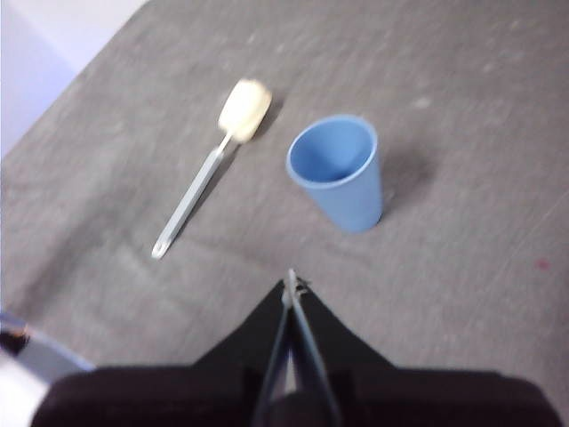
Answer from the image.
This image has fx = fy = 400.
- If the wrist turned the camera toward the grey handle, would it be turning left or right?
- left
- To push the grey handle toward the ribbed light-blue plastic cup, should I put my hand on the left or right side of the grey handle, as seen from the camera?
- left
